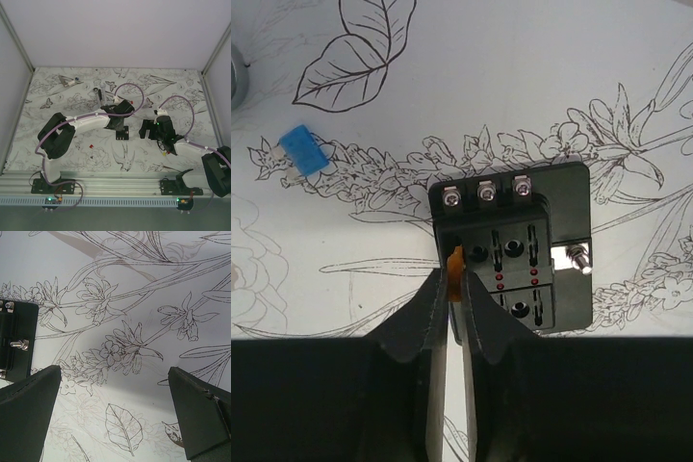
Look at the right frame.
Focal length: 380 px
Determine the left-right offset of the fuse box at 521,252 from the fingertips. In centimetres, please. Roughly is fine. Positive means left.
-3

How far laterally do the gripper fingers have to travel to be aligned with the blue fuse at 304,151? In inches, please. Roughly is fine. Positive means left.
+2

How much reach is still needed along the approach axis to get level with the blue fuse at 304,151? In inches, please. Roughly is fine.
2

